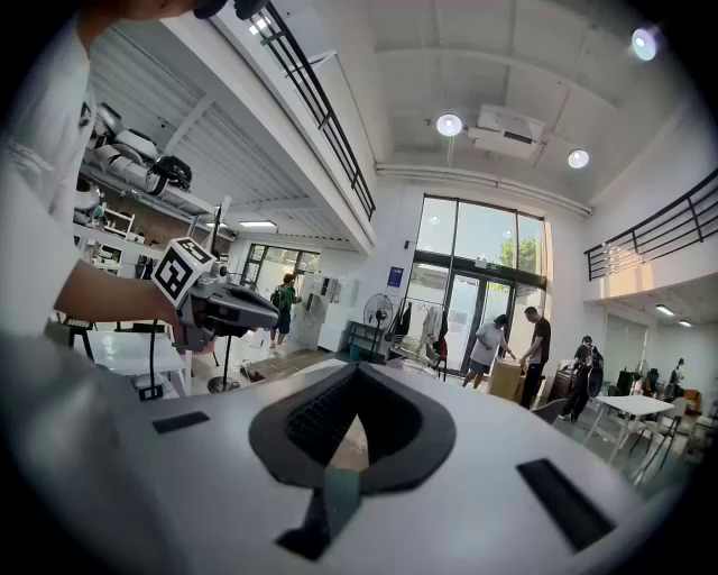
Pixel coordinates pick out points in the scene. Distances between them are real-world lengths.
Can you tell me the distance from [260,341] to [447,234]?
17.048 feet

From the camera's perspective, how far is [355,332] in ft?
12.548

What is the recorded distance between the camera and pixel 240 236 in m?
5.306

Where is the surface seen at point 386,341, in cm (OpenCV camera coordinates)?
(58.0, 135.4, 368.8)

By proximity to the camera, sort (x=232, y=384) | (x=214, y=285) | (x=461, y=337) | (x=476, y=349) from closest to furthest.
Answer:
(x=214, y=285), (x=232, y=384), (x=476, y=349), (x=461, y=337)

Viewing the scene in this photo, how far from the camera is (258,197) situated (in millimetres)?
2853

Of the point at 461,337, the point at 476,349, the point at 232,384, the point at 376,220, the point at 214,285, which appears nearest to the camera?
the point at 214,285

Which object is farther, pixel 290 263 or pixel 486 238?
pixel 290 263

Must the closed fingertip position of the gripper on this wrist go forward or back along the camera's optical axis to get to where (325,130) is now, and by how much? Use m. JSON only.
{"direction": "forward", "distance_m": 1.862}

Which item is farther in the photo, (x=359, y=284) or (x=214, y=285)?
(x=359, y=284)

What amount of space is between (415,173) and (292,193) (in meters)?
3.190

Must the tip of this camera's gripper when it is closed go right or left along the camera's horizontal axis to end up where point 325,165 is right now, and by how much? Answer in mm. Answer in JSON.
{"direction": "left", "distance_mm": 420}

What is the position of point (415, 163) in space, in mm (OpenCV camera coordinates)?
(1568, -3391, 4160)

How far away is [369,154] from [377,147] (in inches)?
12.64

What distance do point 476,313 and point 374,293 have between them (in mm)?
2467

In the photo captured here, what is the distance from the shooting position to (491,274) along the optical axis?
11.378 ft

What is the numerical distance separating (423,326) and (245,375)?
3477 millimetres

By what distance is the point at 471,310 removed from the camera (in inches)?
138.87

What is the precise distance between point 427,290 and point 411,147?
4.189 m

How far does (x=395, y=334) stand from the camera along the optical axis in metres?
3.469

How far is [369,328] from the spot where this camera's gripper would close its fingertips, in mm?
3725

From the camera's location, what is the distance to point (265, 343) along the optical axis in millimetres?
3438

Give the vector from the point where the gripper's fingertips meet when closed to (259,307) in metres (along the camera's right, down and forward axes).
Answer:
(-0.142, -0.016, 0.121)

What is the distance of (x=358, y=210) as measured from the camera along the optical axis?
291.9 centimetres

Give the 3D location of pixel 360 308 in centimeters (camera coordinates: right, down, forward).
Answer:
(-0.2, 62.6, 400.6)

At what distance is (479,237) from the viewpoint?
3.728 m

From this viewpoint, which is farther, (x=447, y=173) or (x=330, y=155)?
(x=447, y=173)
